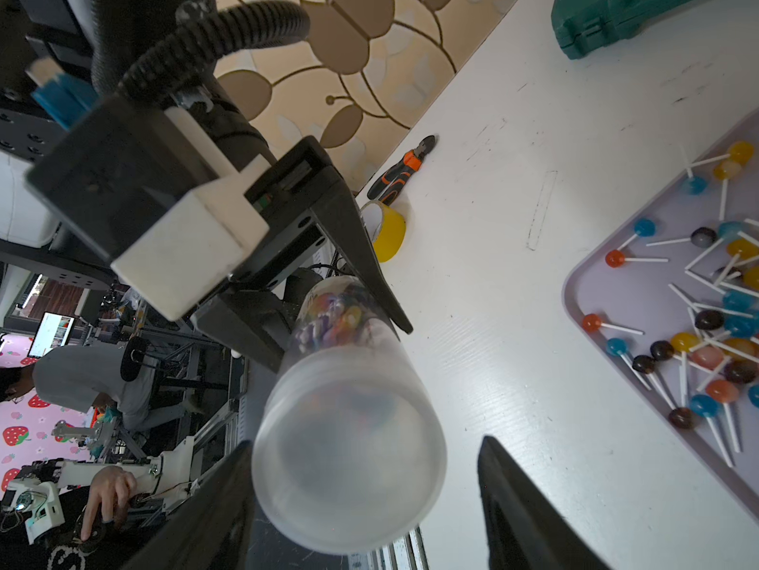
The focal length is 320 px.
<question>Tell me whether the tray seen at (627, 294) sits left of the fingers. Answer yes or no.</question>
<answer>No.</answer>
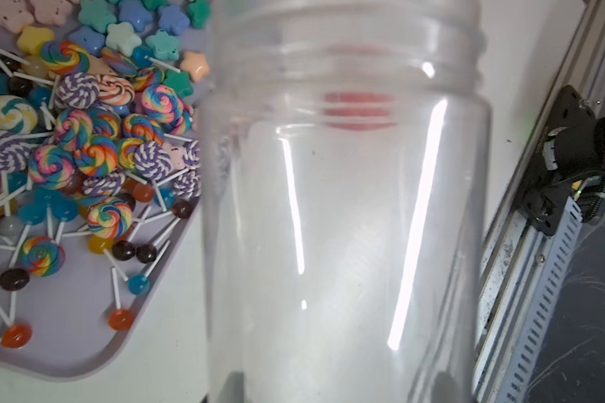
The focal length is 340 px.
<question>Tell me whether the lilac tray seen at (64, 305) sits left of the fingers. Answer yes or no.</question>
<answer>Yes.</answer>
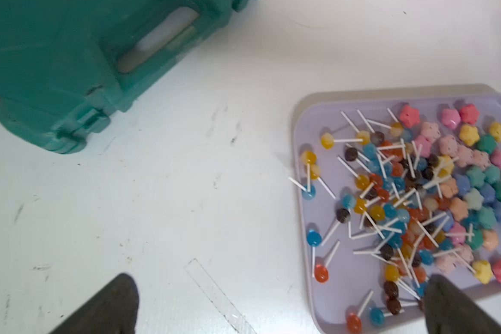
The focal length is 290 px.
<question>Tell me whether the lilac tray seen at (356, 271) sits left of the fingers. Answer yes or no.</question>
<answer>No.</answer>
